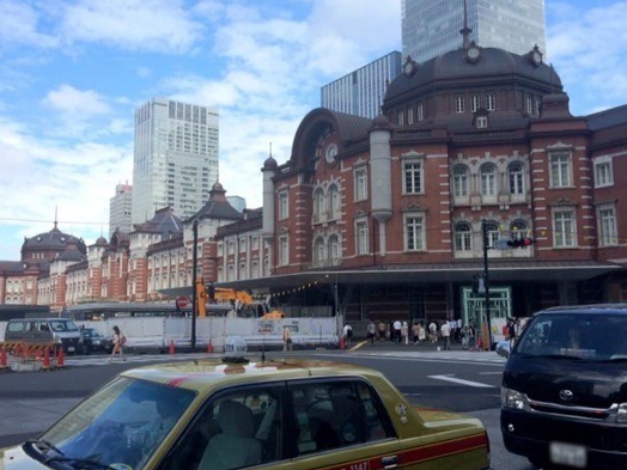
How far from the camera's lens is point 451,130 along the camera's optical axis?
43.8 metres

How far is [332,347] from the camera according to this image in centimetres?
3762

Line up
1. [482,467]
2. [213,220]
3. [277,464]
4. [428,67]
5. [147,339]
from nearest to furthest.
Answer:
[277,464]
[482,467]
[147,339]
[428,67]
[213,220]

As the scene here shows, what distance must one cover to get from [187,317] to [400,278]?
12572 mm

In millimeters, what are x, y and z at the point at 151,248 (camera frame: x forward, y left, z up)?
(78676, 19335, -1566)

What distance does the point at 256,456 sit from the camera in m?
4.10

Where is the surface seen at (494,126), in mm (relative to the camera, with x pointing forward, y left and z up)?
(45074, -12318, 7405)

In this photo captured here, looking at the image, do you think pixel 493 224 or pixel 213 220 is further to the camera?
pixel 213 220

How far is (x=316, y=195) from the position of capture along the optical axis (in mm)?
49338

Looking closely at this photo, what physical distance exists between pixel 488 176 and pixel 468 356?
18.1 meters

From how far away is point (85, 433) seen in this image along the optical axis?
424cm

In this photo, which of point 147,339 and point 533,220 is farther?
point 533,220

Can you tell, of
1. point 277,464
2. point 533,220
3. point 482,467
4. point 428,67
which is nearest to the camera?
point 277,464

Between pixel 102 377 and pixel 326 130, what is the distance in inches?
1295

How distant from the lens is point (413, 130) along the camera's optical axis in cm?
4255

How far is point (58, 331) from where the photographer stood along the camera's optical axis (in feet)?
103

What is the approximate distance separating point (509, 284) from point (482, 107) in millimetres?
13017

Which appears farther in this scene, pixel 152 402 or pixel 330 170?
pixel 330 170

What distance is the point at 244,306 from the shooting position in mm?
44812

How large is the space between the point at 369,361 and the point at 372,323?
52.4 ft

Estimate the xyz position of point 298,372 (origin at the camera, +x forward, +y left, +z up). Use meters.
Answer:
(4.60, 0.10, -0.95)

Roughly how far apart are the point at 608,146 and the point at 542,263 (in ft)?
27.0

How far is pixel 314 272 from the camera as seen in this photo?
138 ft
